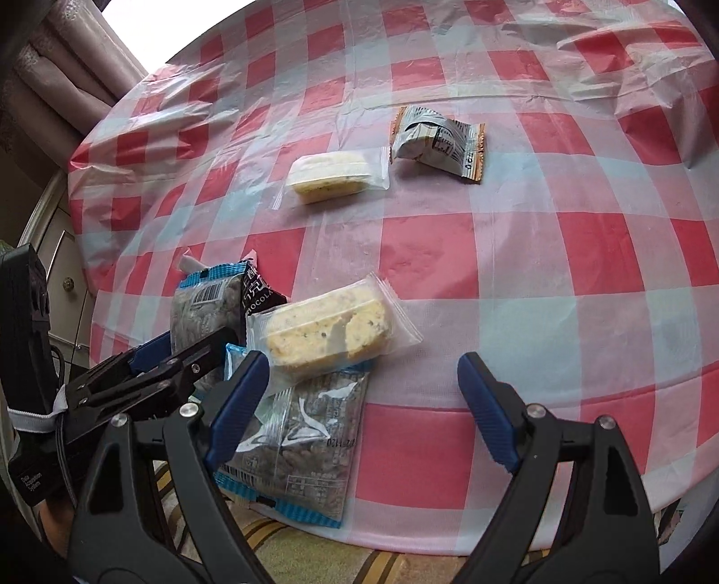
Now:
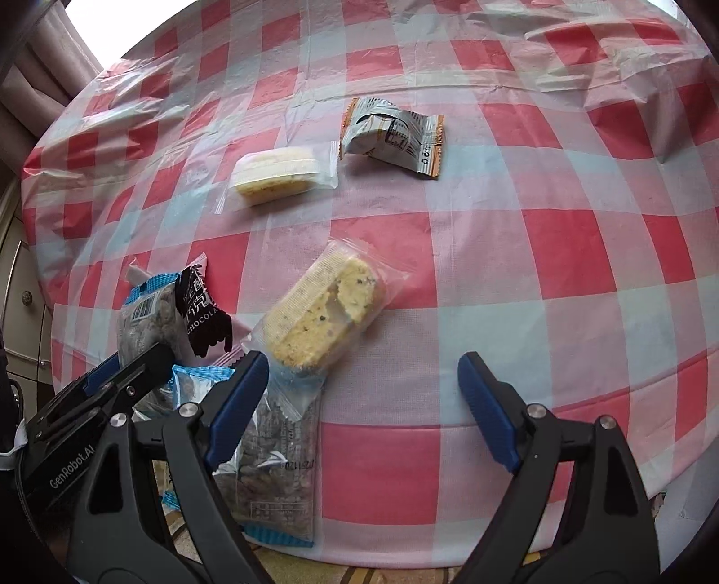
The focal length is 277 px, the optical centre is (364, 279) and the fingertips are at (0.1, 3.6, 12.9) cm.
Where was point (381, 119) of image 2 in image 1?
[428, 127]
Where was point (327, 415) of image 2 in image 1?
[372, 396]
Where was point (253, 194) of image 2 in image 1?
[309, 193]
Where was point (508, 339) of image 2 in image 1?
[542, 331]
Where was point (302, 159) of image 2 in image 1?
[355, 162]
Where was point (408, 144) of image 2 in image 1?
[453, 150]
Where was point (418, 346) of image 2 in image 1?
[459, 333]
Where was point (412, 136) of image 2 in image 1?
[456, 143]
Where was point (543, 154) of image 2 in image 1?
[577, 161]
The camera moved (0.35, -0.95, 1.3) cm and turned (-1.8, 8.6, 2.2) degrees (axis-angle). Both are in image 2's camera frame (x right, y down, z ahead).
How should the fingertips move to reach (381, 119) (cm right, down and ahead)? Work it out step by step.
Match in image 1: (428, 127)
Lens distortion: too large to triangulate
Estimated depth: about 15.0 cm
Right of the camera: about 1.0 cm
Down from the camera: about -9.9 cm
From the fingertips = (right, down, depth) - fingertips = (1.0, -9.9, 15.0) - (0.1, 3.6, 12.9) = (0.9, -13.5, 2.1) cm
Would closing now pinch that exact spot? no
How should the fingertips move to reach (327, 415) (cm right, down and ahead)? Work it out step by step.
Match in image 1: (372, 396)
Lens distortion: too large to triangulate
Estimated depth: about 12.1 cm
Right of the camera: about -1.8 cm
Down from the camera: about 6.5 cm
From the fingertips = (right, down, depth) - fingertips = (-1.8, 6.5, 12.1) - (0.1, 3.6, 12.9) = (-1.9, 2.9, -0.8) cm
Would closing now pinch that exact spot? no
